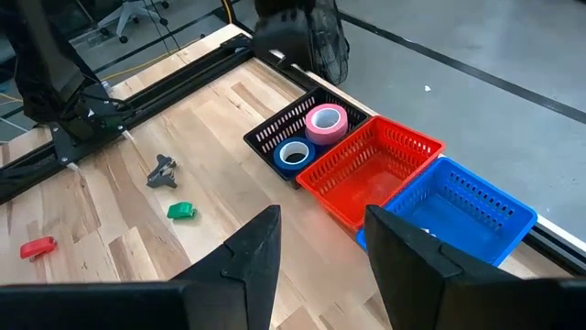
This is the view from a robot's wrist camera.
The approach-axis offset between the TCP and the blue tape roll @ (x=296, y=145) is 0.341 metres.
The sideways correction needed to align the end effector with the black basket @ (x=284, y=126) is 0.035 metres to the left.
The sideways correction needed to align the end effector with the blue tape roll @ (x=296, y=145) is 0.015 metres to the left.
Measured at the fingertips, my distance to the pink tape roll @ (x=326, y=118) is 0.354 metres.
The red basket @ (x=369, y=166) is located 0.337 metres from the end effector's fingertips.
